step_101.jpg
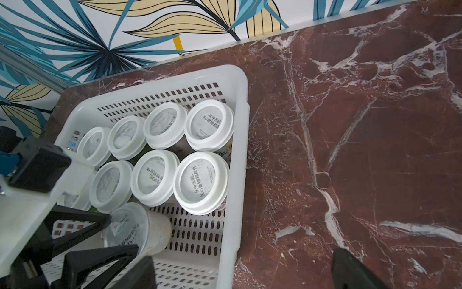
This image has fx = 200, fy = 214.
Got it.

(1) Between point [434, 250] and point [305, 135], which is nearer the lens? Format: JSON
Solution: {"estimate": "point [434, 250]"}
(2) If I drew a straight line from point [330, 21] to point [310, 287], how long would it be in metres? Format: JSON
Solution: {"estimate_m": 0.396}
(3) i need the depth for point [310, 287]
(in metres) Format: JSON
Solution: {"estimate_m": 0.225}
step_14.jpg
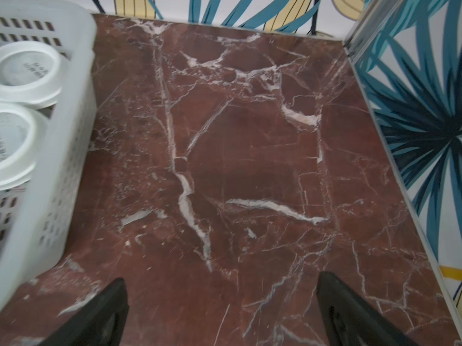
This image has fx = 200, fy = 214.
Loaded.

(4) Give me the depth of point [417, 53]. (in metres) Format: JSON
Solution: {"estimate_m": 0.338}
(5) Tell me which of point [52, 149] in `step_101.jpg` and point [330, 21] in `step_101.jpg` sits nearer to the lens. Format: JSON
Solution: {"estimate": "point [52, 149] in `step_101.jpg`"}
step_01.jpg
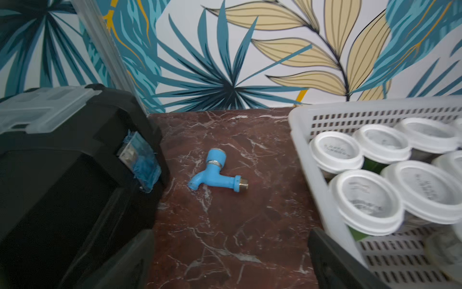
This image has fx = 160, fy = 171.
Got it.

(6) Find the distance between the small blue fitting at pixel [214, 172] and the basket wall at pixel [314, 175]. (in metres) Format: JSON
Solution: {"estimate_m": 0.171}
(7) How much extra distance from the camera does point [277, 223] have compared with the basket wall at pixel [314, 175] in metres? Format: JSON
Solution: {"estimate_m": 0.067}
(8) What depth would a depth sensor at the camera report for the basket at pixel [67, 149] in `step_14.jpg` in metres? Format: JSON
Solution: {"estimate_m": 0.137}
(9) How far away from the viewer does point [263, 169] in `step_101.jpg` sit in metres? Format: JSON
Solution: {"estimate_m": 0.303}
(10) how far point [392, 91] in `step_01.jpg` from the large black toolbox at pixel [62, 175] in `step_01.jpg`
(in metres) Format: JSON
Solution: {"estimate_m": 0.728}
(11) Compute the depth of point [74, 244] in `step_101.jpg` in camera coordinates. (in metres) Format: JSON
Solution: {"estimate_m": 0.255}
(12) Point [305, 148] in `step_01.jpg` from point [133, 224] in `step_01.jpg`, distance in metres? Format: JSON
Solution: {"estimate_m": 0.239}
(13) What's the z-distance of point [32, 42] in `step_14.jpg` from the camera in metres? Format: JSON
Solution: {"estimate_m": 0.189}
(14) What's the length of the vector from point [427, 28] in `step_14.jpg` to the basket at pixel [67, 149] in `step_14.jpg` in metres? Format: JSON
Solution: {"estimate_m": 0.509}
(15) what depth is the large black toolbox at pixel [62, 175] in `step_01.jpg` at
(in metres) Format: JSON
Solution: {"estimate_m": 0.130}
